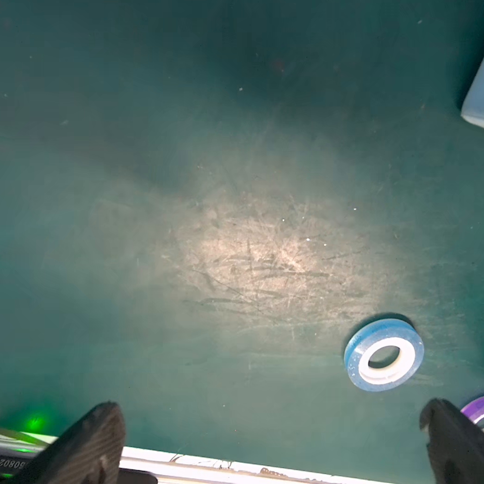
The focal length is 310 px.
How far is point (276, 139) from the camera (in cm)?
15.2
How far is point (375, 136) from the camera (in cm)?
15.8
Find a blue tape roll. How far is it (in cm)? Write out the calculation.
Position in the image: (384, 332)
Edge pixels: (350, 379), (415, 330)
Apparent size = √((415 − 350)² + (379 − 330)²) = 81 px
True size ≈ 5.5 cm
Depth = focal length × true size / apparent size = 310 × 5.5 / 81 = 21.0 cm
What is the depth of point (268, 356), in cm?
20.9
